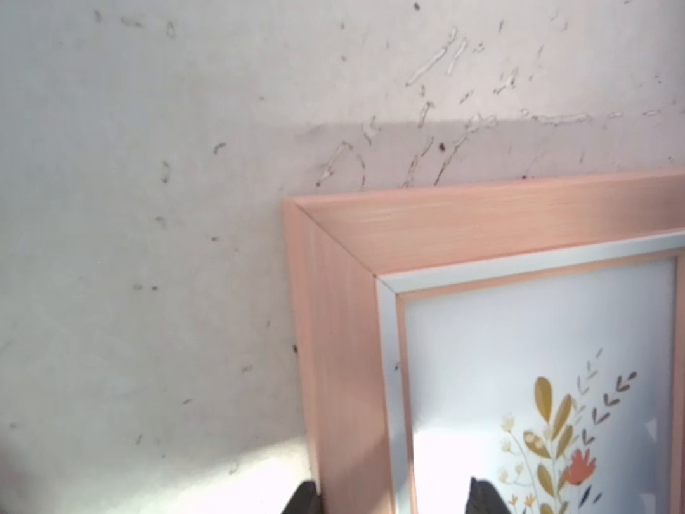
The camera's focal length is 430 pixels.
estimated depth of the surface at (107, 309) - 10.1 cm
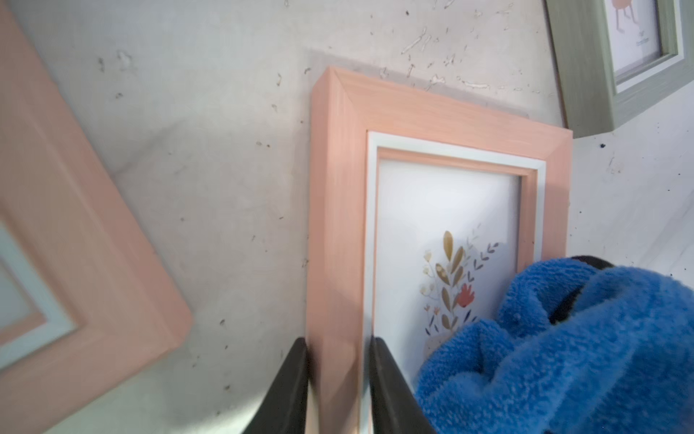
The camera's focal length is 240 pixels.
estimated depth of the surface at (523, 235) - 13.7 cm
